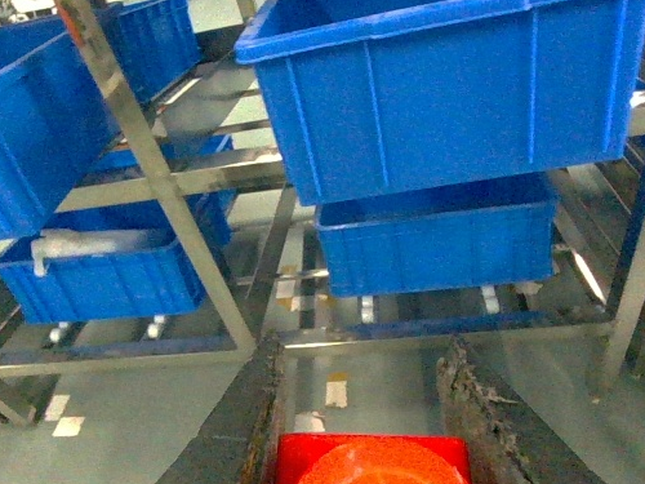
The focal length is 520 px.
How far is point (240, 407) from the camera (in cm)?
7.4
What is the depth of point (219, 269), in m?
0.854
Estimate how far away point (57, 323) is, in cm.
115.4
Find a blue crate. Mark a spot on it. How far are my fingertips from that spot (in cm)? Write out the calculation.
Where the fingertips would meet: pixel (362, 347), depth: about 10.1 cm
Blue crate: pixel (490, 66), depth: about 43.6 cm
Forward = object depth - fingertip depth = 43.6 - 10.1 = 33.5 cm
Right of the fingertips: about 13.9 cm
Down from the fingertips: about -16.3 cm
Total distance = sqrt(forward^2 + right^2 + down^2) = sqrt(33.5^2 + 13.9^2 + (-16.3)^2) = 39.8 cm
